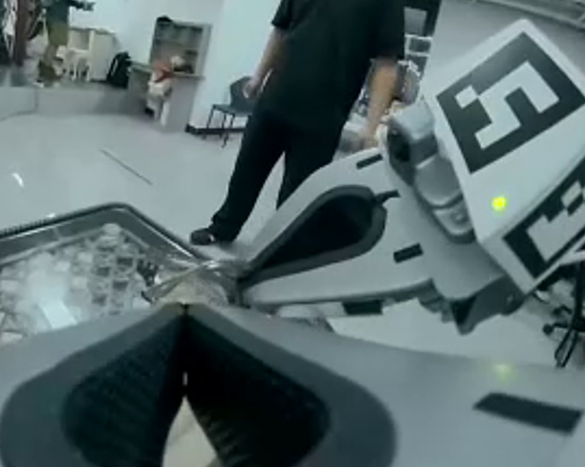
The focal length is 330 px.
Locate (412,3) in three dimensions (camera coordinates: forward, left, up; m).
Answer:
(4.124, -1.959, 3.108)

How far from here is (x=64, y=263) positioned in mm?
393

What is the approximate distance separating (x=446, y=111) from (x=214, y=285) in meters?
0.151

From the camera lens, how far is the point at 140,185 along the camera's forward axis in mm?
2071

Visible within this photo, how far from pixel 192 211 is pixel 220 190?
0.473 meters

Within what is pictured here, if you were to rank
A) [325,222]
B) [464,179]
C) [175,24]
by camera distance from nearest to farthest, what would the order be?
[464,179]
[325,222]
[175,24]

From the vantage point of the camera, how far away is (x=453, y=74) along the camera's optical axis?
0.148 meters

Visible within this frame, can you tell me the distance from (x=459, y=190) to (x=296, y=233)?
0.310 feet

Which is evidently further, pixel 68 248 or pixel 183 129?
pixel 183 129

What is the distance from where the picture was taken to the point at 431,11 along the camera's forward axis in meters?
4.060

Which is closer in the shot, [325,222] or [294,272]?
[294,272]

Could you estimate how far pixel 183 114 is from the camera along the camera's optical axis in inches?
130.64

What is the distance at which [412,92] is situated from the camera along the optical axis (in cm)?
286.8

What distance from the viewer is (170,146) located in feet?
9.648

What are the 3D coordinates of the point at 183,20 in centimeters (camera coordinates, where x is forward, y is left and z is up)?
(300.5, 109.9, 237.8)

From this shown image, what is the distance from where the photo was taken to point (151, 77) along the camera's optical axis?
319.3cm

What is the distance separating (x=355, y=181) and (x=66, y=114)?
12.163ft

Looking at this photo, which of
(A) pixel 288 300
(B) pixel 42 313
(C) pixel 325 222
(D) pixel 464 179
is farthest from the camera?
(B) pixel 42 313

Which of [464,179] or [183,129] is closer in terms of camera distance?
[464,179]

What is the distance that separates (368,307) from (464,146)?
88 mm

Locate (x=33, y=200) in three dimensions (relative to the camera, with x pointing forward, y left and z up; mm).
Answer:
(1435, 1401, 109)

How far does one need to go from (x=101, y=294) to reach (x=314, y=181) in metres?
0.335

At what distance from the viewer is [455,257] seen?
0.483 ft
